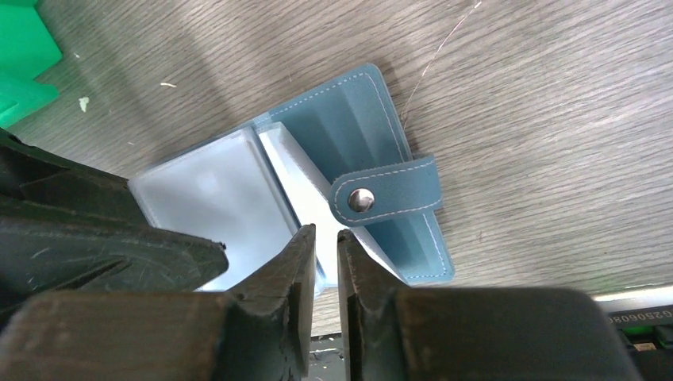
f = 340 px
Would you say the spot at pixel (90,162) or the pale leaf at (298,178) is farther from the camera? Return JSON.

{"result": "spot at pixel (90,162)"}

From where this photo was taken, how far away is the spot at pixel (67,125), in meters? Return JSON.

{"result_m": 0.216}

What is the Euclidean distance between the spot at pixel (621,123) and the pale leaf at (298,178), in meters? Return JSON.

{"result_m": 0.135}

